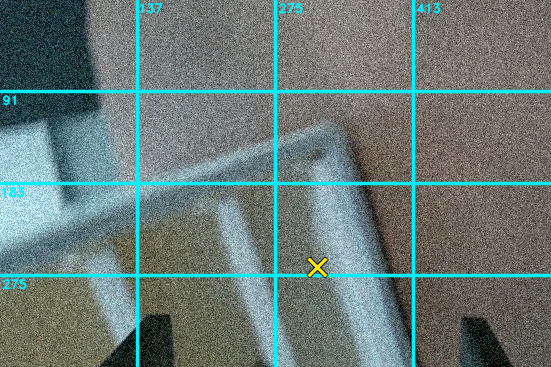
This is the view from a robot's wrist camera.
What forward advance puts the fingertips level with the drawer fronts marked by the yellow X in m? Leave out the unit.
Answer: 0.172
